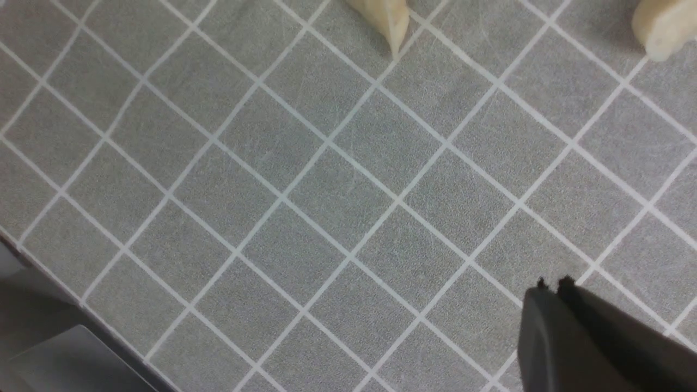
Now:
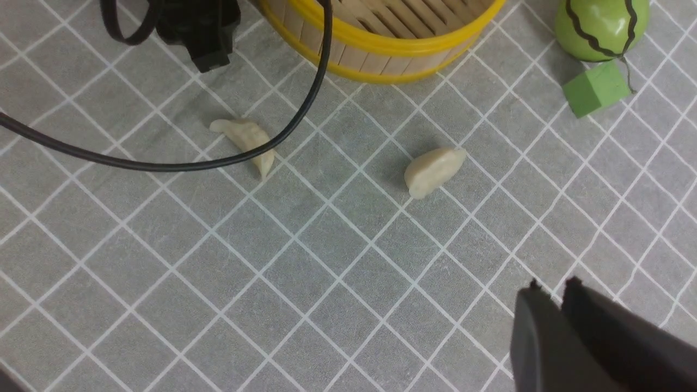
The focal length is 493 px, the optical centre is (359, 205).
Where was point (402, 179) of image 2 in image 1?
[625, 31]
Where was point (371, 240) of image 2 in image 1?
[572, 139]
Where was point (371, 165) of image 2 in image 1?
[568, 12]
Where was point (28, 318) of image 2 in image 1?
[118, 266]
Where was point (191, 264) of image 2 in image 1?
[306, 189]
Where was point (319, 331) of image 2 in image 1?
[493, 280]
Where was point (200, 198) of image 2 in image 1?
[308, 95]
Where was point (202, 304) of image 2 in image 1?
[325, 244]
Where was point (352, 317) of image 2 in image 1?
[543, 259]
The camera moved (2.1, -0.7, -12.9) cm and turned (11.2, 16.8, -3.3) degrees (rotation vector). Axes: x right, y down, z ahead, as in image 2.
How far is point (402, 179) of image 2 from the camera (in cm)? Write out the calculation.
In image 1: (625, 31)
Lens distortion: small
Without the rotation = (625, 31) rotated by (-11.2, -16.8, 3.3) degrees = (458, 155)
Disparity in x = 458 - 402 = 56 px
Pixels from centre = 458 - 359 = 99 px
Depth = (focal length * move right - pixels from centre * move ahead) / disparity = (493 * 2.1 - 99 * (-12.9)) / 56 = (1035.3 - (-1277.1)) / 56 = 2312.4 / 56 = 41.3 cm
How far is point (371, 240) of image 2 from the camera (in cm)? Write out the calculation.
In image 1: (572, 139)
Lens distortion: small
Without the rotation = (572, 139) rotated by (-11.2, -16.8, 3.3) degrees = (415, 245)
Disparity in x = 415 - 371 = 44 px
Pixels from centre = 415 - 359 = 56 px
Depth = (focal length * move right - pixels from centre * move ahead) / disparity = (493 * 2.1 - 56 * (-12.9)) / 44 = (1035.3 - (-722.4)) / 44 = 1757.7 / 44 = 39.9 cm
